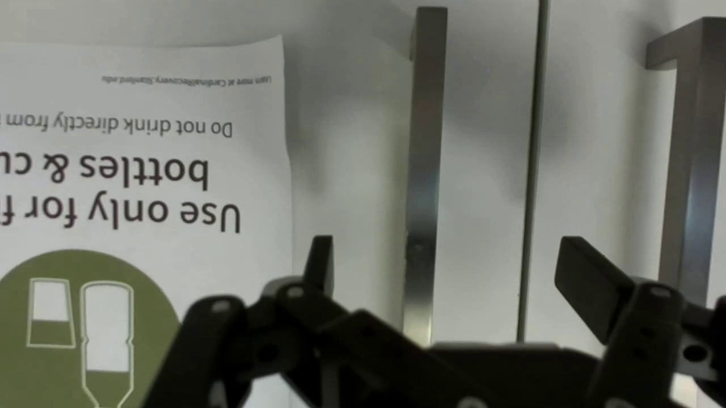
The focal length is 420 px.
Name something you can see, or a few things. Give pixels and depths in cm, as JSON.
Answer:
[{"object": "handle", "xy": [423, 169], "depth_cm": 16.9}]

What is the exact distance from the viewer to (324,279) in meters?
0.127

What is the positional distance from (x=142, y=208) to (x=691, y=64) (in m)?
0.240

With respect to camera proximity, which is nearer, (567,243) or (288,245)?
(567,243)

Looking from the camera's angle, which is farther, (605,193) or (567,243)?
(605,193)

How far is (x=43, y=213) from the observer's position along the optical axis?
191mm

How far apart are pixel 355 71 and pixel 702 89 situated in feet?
0.455

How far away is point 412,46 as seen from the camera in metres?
0.179

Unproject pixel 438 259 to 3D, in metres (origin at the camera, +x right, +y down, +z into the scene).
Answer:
(0.035, 0.026, 0.198)

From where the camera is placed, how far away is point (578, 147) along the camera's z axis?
0.194 metres

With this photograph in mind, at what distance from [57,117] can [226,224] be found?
0.090m

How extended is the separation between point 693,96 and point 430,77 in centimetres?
10.2

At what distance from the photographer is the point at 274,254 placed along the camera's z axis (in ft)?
0.637

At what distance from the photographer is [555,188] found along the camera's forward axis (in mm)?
196

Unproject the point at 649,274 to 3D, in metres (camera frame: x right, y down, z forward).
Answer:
(0.135, 0.033, 0.198)

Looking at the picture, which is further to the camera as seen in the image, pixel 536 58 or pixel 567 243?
pixel 536 58

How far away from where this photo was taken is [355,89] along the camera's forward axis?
0.628 feet

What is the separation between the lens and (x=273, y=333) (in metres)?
0.112
